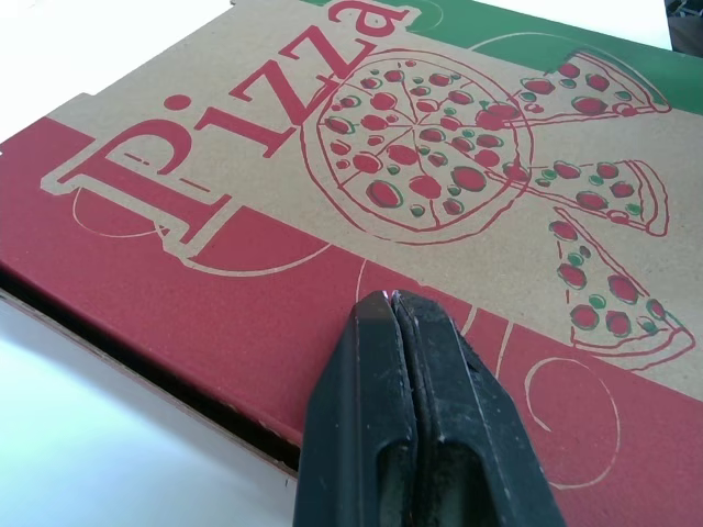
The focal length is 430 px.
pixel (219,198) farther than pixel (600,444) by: 3.8 cm
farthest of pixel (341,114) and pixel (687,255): pixel (341,114)
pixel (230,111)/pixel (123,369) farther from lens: pixel (230,111)
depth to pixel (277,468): 9.1 cm
